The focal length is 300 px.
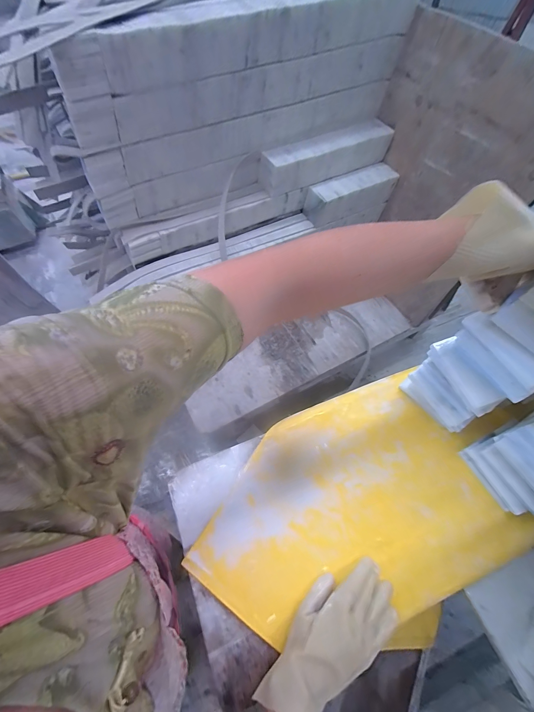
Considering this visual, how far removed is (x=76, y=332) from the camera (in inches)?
5.81

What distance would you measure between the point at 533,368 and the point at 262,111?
1.02 m

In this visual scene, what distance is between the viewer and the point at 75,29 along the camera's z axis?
65.4cm

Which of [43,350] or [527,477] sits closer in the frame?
[43,350]

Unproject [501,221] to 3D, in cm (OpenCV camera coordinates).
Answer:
(18.2, -10.4, 23.0)

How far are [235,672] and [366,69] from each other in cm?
152.0

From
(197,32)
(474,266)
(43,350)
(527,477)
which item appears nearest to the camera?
(43,350)

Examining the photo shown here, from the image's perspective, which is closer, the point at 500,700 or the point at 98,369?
the point at 98,369

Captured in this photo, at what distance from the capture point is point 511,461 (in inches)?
16.46

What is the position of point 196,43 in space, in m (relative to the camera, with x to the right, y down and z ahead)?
(-0.170, -0.754, 0.714)

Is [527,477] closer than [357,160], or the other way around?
[527,477]

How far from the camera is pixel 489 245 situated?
23.8 cm

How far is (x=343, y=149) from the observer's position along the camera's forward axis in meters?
1.03

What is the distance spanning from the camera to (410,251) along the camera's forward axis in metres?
0.23

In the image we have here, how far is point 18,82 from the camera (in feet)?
2.57

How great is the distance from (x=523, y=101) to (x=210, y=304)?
3.573 feet

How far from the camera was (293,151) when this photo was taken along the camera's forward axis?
3.231 feet

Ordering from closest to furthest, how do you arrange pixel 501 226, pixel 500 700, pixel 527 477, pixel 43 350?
pixel 43 350, pixel 501 226, pixel 527 477, pixel 500 700

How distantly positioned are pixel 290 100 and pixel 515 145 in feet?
2.14

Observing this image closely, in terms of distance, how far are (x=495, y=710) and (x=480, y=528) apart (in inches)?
37.38

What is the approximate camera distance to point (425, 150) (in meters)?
1.03

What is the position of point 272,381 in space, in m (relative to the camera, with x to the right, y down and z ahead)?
(0.022, 0.098, 1.151)

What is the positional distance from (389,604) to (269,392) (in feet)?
2.52
